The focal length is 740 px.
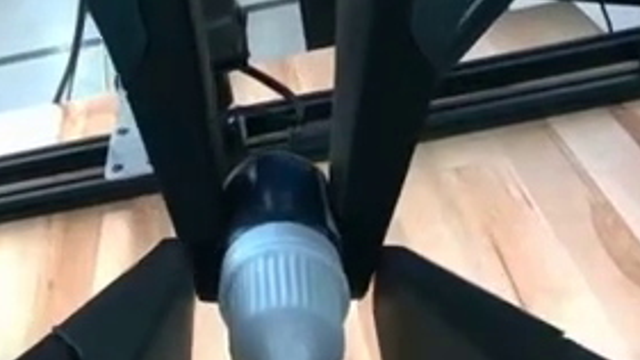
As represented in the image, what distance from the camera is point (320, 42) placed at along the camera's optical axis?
0.870 metres

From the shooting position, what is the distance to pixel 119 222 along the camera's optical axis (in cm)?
55.8

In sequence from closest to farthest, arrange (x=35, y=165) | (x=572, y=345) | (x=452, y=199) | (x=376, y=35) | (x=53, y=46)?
(x=572, y=345), (x=376, y=35), (x=452, y=199), (x=35, y=165), (x=53, y=46)

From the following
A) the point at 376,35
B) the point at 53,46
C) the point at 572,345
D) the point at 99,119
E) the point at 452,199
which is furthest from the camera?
the point at 53,46

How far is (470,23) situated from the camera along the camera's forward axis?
1.774 feet

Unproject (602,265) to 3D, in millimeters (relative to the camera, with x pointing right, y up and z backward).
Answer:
(166, -50, -470)

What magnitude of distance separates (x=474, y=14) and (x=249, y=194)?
1.504 feet

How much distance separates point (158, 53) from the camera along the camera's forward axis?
0.322ft

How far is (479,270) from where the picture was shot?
479 mm

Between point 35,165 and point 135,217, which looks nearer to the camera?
point 135,217

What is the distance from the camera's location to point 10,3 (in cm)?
309.2

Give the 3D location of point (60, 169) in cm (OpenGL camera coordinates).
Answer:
(-22.1, 0.8, -60.6)

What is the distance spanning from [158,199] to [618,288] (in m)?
0.323

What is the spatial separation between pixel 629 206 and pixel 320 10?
0.449m

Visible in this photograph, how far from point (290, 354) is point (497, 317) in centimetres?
2.3

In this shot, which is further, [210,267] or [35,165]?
[35,165]

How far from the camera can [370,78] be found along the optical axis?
0.337ft

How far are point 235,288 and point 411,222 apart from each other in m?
0.430

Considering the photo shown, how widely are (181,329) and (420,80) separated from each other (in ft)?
0.152

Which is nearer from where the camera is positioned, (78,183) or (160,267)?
(160,267)

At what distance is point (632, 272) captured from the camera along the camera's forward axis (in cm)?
46.4

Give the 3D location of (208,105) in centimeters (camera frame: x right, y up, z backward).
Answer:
(-1.6, 1.0, -10.3)

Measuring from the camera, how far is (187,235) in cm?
10.7
